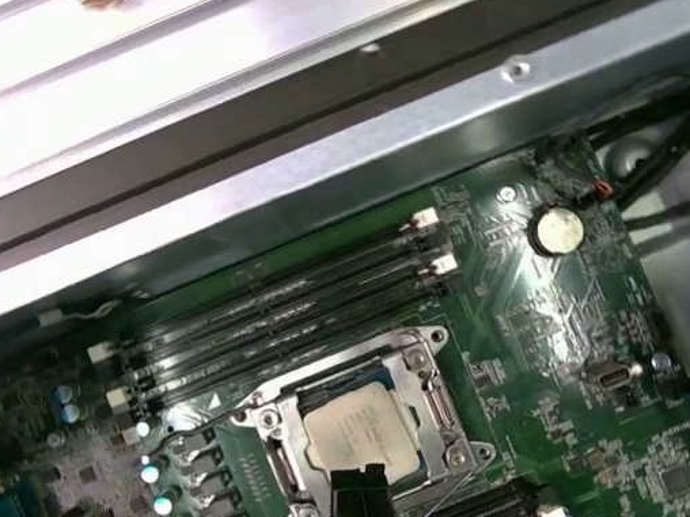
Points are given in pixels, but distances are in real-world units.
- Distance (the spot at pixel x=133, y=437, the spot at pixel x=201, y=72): 17.6 cm
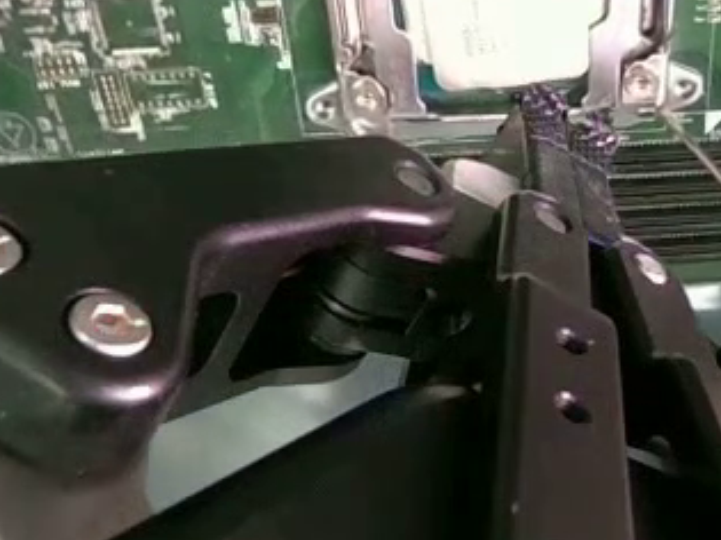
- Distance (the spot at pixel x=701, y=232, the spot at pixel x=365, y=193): 17.2 cm
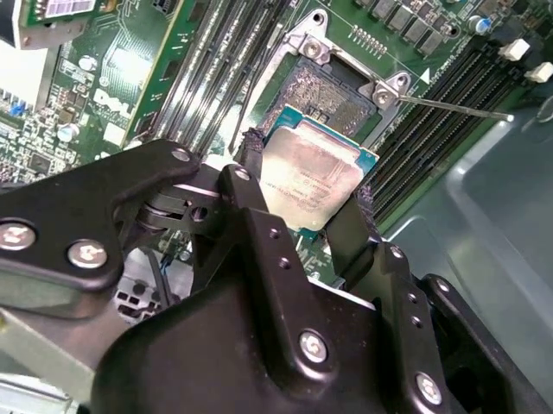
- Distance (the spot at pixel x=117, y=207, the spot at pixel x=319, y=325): 5.1 cm
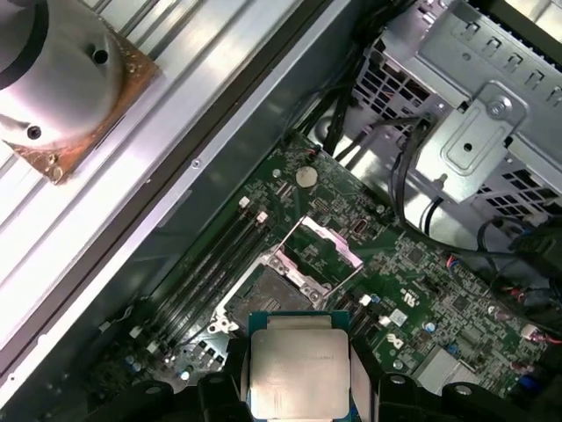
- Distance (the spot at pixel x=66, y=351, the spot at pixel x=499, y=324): 35.3 cm
